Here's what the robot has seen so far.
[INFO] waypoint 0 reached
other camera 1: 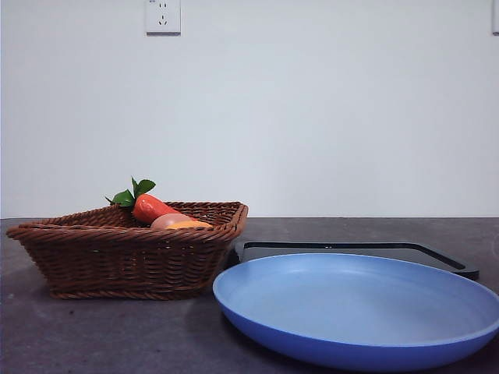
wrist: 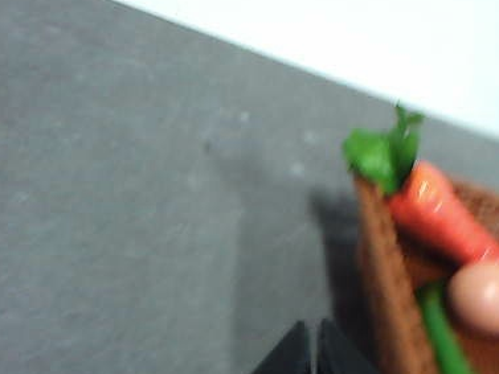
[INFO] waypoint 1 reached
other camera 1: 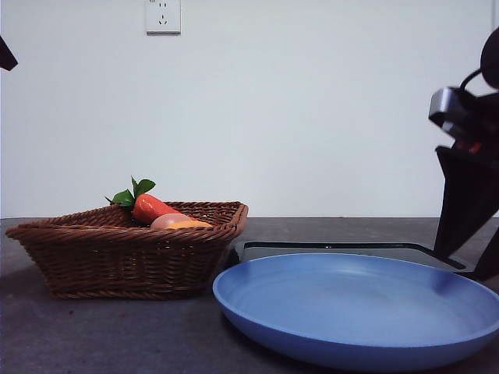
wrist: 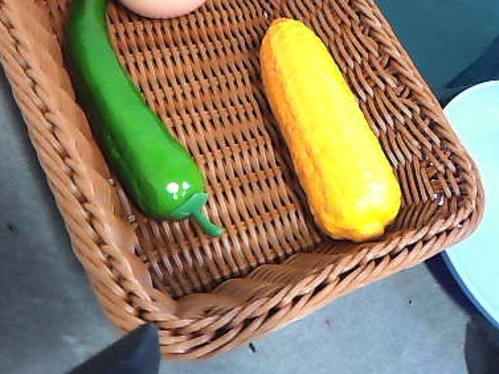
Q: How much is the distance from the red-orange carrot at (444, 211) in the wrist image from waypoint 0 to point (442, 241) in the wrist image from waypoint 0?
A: 0.021 metres
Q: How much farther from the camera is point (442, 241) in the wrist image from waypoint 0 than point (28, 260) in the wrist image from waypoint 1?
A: 0.104 metres
